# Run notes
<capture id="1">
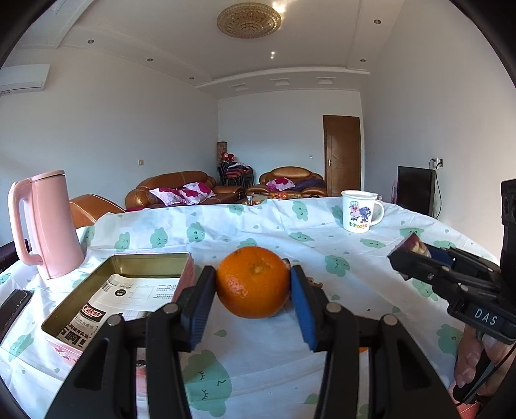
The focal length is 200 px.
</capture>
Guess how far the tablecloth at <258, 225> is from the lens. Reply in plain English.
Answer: Judging by eye, the tablecloth at <258, 225> is 1.6 feet from the camera.
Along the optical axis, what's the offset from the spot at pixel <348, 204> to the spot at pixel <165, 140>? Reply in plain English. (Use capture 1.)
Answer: Seen from the camera, the spot at pixel <165, 140> lies further off than the spot at pixel <348, 204> by about 8.6 feet.
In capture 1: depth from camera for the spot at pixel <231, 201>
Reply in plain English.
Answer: The camera depth at the spot at pixel <231, 201> is 11.2 feet.
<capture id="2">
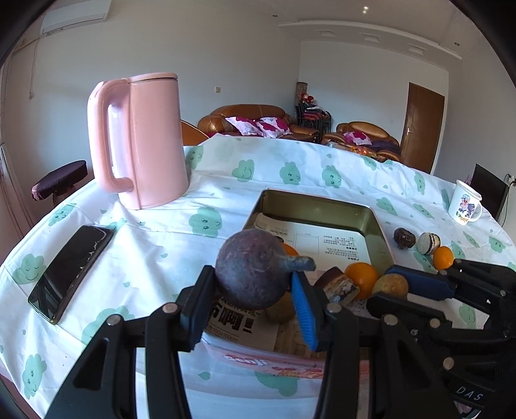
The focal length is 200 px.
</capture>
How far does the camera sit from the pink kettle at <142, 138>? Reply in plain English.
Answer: From the viewpoint of this photo, the pink kettle at <142, 138> is 0.8 feet away.
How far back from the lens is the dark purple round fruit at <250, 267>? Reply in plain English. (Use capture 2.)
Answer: The camera depth at the dark purple round fruit at <250, 267> is 0.3 feet.
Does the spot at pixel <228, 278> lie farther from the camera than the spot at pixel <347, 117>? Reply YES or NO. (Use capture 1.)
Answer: NO
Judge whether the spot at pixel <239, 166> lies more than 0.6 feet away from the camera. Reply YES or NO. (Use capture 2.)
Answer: YES
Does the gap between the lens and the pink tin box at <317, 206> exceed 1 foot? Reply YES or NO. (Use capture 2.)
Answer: NO
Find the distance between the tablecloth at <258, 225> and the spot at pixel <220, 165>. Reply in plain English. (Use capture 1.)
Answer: The vector from the tablecloth at <258, 225> to the spot at pixel <220, 165> has a length of 13.9 feet.
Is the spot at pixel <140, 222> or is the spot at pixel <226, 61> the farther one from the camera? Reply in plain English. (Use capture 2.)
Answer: Between the spot at pixel <140, 222> and the spot at pixel <226, 61>, the object deeper in the scene is the spot at pixel <226, 61>.
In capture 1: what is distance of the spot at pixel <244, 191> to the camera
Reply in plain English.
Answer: From where the picture was taken, the spot at pixel <244, 191> is about 13.2 feet away.
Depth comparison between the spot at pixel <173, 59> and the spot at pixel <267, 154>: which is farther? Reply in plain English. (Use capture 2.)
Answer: Checking the spot at pixel <173, 59> against the spot at pixel <267, 154>, the farther from the camera turns out to be the spot at pixel <173, 59>.
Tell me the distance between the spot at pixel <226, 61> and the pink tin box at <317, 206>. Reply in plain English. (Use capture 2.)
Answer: distance from the spot at pixel <226, 61> to the pink tin box at <317, 206> is roughly 10.5 feet
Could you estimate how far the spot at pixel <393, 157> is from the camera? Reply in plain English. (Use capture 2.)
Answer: Along the camera's viewing axis, the spot at pixel <393, 157> is 8.9 feet out.
